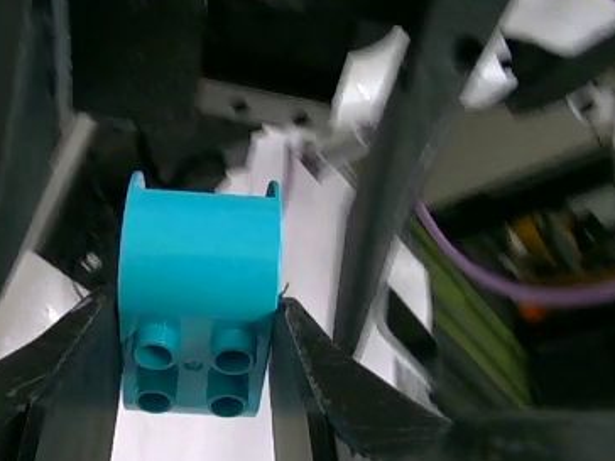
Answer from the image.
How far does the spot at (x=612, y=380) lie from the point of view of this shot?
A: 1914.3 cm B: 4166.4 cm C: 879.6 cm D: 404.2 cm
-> D
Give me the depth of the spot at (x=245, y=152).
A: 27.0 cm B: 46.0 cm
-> B
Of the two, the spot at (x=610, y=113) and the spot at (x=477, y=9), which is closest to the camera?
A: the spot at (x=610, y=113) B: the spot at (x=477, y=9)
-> B
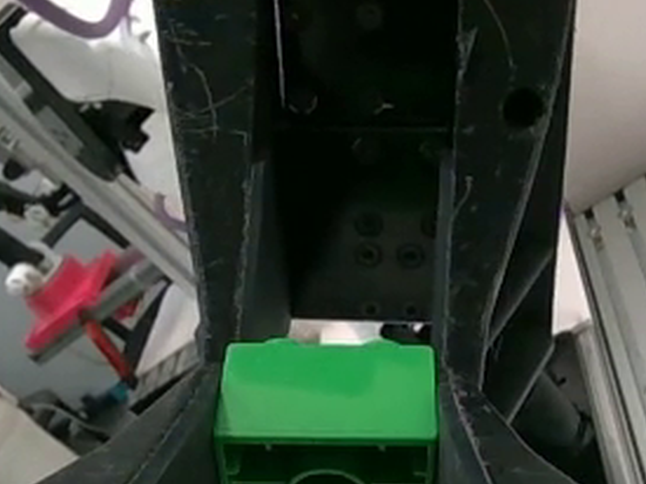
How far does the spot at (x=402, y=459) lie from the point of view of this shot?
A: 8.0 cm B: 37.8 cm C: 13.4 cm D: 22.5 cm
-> C
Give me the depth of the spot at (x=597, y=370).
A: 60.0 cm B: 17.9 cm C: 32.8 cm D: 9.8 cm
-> A
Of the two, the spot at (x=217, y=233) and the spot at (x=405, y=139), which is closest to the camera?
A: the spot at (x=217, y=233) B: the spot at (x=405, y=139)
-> A
